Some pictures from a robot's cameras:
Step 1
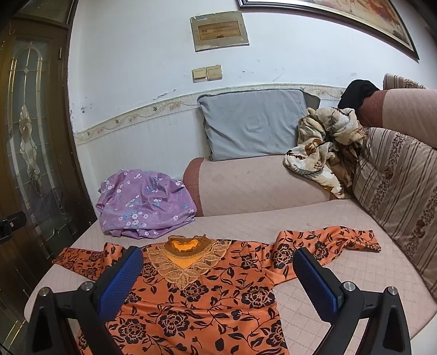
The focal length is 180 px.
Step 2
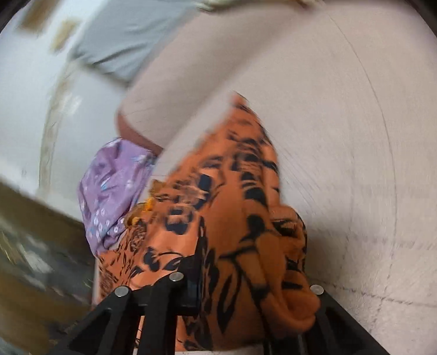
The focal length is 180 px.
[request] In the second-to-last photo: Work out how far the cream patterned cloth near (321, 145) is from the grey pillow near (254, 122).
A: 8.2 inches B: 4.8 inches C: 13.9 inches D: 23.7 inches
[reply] C
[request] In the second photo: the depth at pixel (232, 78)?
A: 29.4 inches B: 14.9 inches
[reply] B
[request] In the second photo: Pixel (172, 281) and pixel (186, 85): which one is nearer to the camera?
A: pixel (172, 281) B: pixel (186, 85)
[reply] A
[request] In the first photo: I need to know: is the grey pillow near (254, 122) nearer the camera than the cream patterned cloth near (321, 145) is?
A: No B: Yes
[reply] A
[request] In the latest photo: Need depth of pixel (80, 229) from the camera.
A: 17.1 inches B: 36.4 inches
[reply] B
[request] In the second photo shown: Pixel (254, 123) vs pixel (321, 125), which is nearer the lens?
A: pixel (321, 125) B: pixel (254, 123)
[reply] A
